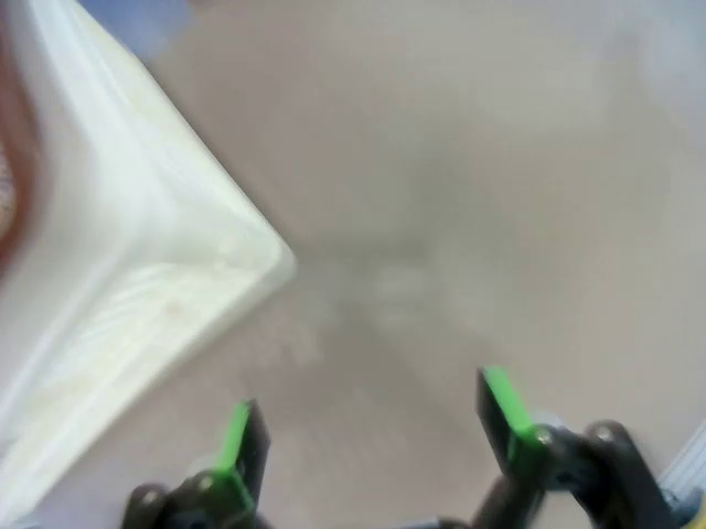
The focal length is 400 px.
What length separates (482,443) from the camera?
25.7 cm

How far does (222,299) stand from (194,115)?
0.450 ft

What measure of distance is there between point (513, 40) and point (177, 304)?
321 millimetres

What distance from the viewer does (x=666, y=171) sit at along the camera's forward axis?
0.847 ft

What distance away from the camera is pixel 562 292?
257 millimetres

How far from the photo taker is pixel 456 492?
0.26 m

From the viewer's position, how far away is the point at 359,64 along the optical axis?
25.9 centimetres

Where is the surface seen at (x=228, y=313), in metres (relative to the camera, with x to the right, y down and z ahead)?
(-0.090, 0.019, 0.258)

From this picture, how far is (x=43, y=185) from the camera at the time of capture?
235 millimetres

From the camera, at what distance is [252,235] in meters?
0.24

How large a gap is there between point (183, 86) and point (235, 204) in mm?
114

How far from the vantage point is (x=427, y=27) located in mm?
262

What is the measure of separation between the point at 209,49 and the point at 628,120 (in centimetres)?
34.4

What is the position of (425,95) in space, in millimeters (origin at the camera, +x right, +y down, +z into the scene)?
(45, -136, 260)

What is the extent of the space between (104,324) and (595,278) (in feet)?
1.16

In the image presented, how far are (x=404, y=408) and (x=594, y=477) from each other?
0.582 ft

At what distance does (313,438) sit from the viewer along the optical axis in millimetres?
256

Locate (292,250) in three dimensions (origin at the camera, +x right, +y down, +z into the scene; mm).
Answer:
(-45, -23, 258)
